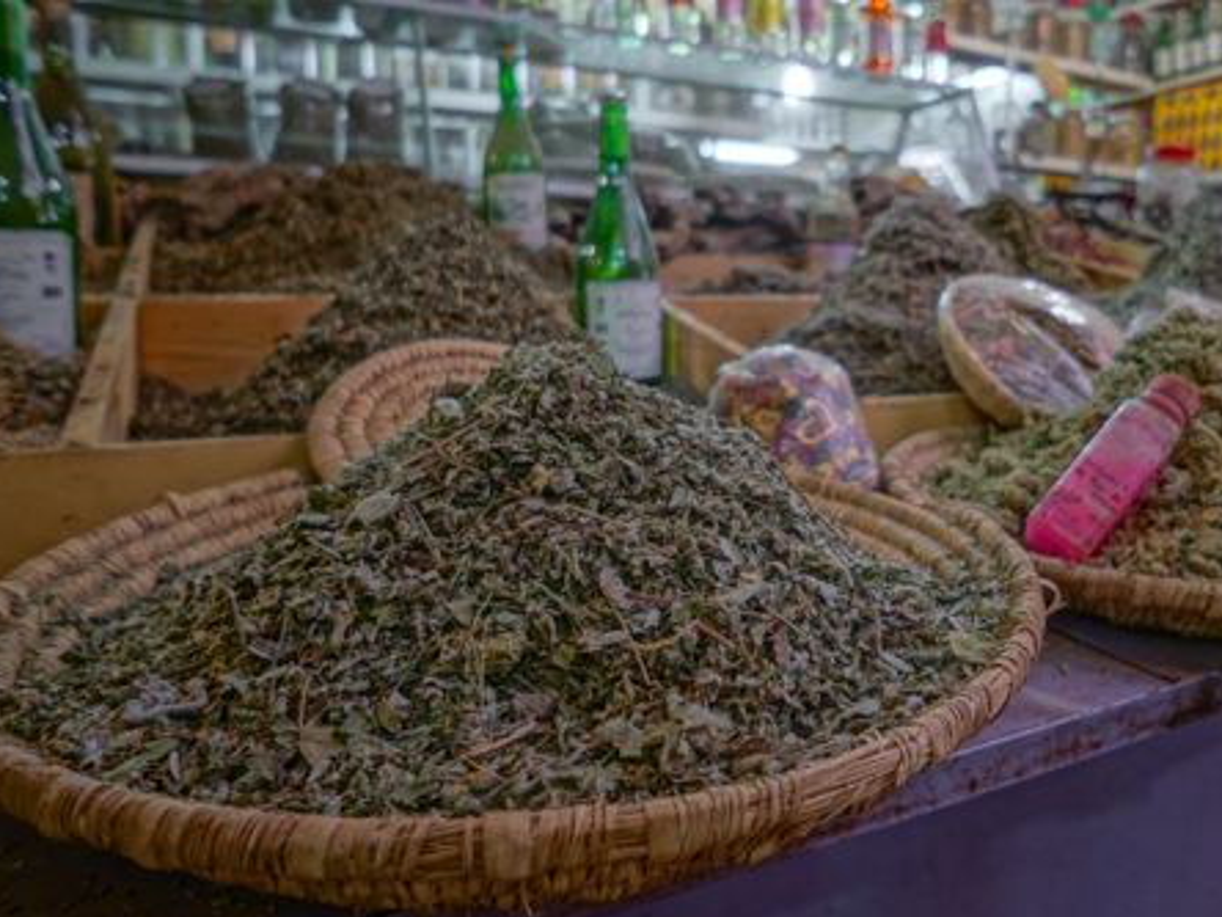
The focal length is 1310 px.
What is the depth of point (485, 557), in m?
0.71
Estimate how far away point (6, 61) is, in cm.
122.4
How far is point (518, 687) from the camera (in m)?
0.67
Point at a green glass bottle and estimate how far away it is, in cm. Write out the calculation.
Location: (620, 260)
Endpoints: (606, 97), (628, 375)
Size in pixels = sqrt((628 - 606)^2 + (375 - 97)^2) = 279 px
True size ≈ 28.3 cm
Distance from the camera = focal length * true size / size in pixels = 1310 * 28.3 / 279 = 132.9 cm
